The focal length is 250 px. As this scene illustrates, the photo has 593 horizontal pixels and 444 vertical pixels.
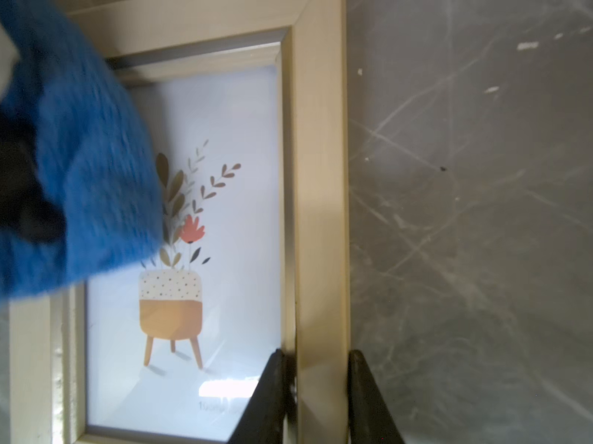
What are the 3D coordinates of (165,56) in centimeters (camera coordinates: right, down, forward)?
(-5.1, -6.0, 9.9)

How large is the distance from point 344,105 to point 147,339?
0.12 m

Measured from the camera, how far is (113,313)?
0.11m

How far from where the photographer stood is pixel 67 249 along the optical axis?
8.5 cm

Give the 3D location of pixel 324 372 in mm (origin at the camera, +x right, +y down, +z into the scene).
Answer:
(9, 46, 81)

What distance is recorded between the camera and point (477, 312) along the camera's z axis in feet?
0.29

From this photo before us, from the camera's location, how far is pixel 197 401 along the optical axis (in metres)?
0.11

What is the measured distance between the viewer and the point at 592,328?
0.08 m

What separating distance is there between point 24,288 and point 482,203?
159mm

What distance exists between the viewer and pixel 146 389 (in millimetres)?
112

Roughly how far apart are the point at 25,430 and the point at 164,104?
14.7 centimetres

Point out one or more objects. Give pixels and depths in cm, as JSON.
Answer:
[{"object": "bunched blue microfibre cloth", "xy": [95, 173], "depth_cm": 8.5}]

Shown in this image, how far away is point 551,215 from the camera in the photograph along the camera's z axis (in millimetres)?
85

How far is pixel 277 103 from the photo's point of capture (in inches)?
3.81

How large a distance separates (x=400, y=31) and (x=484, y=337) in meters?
0.11
